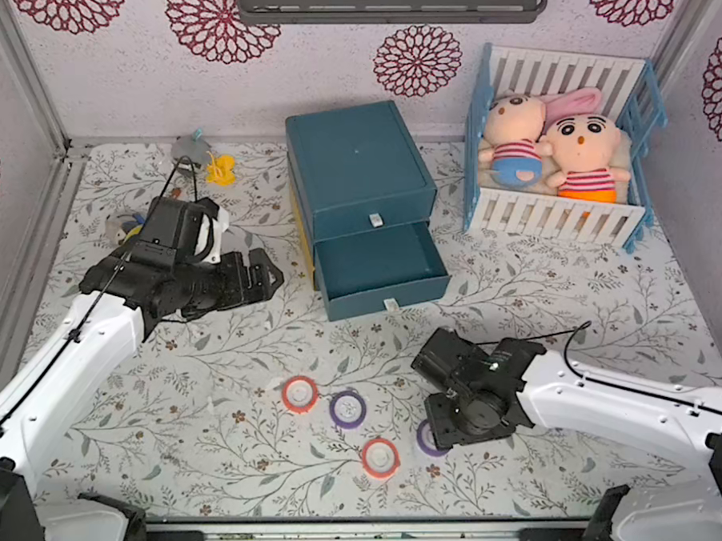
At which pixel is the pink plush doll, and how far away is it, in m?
(515, 123), 1.073 m
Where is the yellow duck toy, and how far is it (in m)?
(221, 171), 1.170 m
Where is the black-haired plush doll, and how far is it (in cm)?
(579, 137), 103.1 cm
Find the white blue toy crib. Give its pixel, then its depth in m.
(630, 93), 1.134 m
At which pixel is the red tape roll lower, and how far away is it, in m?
(380, 459), 0.839 m
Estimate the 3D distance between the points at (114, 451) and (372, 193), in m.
0.52
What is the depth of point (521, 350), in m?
0.63
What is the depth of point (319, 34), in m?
1.10
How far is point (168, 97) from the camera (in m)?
1.20
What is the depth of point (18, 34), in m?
1.06
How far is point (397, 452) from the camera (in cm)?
84.6
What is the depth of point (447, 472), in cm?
83.3
